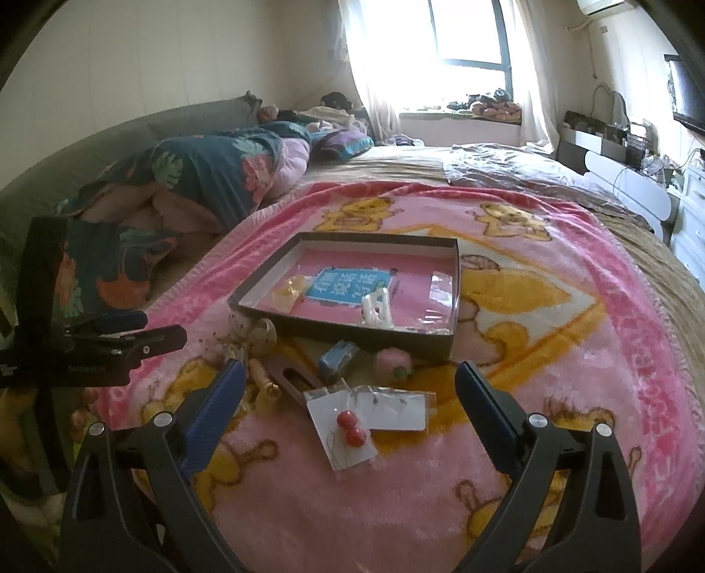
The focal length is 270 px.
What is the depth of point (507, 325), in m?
0.304
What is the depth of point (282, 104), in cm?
228.3
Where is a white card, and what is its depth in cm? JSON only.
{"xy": [395, 411], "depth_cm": 22.5}
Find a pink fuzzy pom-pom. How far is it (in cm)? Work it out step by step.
Position in the image: (392, 362)
Edges: (374, 368), (411, 364)
Size in the image = sqrt((411 - 374)**2 + (368 - 364)**2) = 37 px
Real size ~ 3.7 cm
Distance from the camera = focal length * real size / size in the image = 270 * 3.7 / 37 = 27.0 cm
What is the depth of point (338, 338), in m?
0.313
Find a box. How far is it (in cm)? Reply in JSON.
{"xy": [419, 269], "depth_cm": 42.6}
